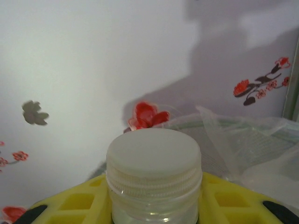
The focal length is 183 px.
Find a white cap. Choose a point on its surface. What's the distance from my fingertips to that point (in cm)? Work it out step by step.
Where the fingertips would meet: at (154, 183), depth ≈ 9.3 cm
White cap: at (154, 163), depth ≈ 6.9 cm
Forward = object depth − fingertip depth = 6.9 − 9.3 = -2.4 cm
Right of the fingertips ≈ -0.1 cm
Down from the fingertips ≈ -1.7 cm
Distance = √(forward² + right² + down²) = √((-2.4)² + (-0.1)² + (-1.7)²) = 2.9 cm
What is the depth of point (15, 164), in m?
0.29
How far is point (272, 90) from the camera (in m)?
0.33
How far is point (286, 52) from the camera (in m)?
0.29
